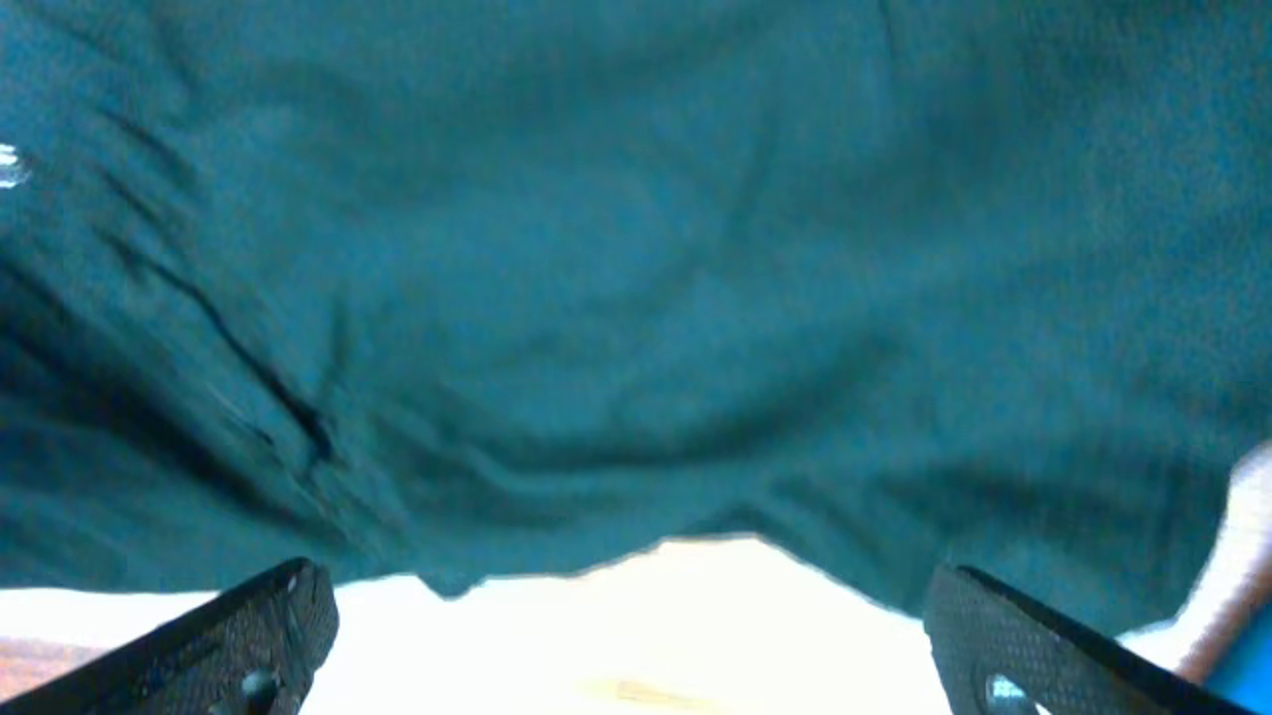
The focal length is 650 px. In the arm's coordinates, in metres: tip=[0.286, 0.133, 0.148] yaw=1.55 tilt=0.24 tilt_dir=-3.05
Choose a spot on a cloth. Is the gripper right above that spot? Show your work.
Cloth: pixel (509, 286)
Where the gripper would land: (643, 369)
Error right in the picture ≈ -0.052 m
Error up in the picture ≈ 0.031 m
Picture right, in the arm's axes = (cos(yaw), sin(yaw)) = (cos(1.55), sin(1.55)) = (0.021, 1.000)
Picture up, in the arm's axes = (-sin(yaw), cos(yaw)) = (-1.000, 0.021)
Move = error right · picture right + error up · picture up = -0.052 · (0.021, 1.000) + 0.031 · (-1.000, 0.021) = (-0.032, -0.051) m
New position = tip + move = (0.286, 0.133) + (-0.032, -0.051) = (0.254, 0.082) m
Distance to move = √((-0.032)² + (-0.051)²) = 0.060 m
Lined up (within 0.02 m)? 0.060 ≥ 0.02, so no
